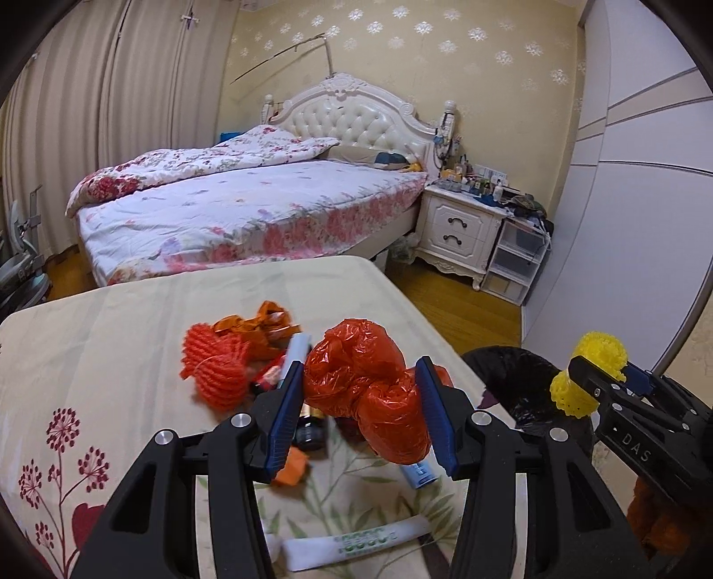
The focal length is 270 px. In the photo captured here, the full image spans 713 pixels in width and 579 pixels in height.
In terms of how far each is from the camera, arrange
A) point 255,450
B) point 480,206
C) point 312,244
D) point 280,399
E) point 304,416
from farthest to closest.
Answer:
point 480,206 > point 312,244 > point 304,416 > point 280,399 > point 255,450

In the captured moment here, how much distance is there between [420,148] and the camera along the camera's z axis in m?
1.734

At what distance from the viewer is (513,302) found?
1627 mm

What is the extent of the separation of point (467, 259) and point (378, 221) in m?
0.781

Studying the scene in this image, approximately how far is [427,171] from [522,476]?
6.388 ft

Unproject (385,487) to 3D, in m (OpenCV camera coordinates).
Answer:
(0.018, 0.136, 0.162)

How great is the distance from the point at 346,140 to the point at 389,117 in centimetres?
40.8

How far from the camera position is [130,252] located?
40.4 centimetres

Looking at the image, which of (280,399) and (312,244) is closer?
(280,399)

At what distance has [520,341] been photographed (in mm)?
1314

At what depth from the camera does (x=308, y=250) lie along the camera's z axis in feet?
2.531

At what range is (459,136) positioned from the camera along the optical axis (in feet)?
5.388

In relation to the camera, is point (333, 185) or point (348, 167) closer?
point (333, 185)

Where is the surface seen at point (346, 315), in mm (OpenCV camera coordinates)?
(-17, 19, 321)

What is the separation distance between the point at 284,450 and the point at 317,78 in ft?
8.986

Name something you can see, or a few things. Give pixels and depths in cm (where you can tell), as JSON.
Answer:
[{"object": "orange foam net", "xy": [214, 370]}, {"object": "yellow net", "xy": [601, 352]}, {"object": "crumpled red plastic bag", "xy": [366, 383], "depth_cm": 11.5}, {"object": "dark bottle", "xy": [310, 428], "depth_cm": 18.1}, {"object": "bin", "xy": [513, 379], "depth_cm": 40.8}, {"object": "orange ribbon", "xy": [263, 328], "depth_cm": 24.0}]

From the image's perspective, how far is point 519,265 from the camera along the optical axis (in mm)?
1521

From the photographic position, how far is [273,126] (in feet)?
6.588
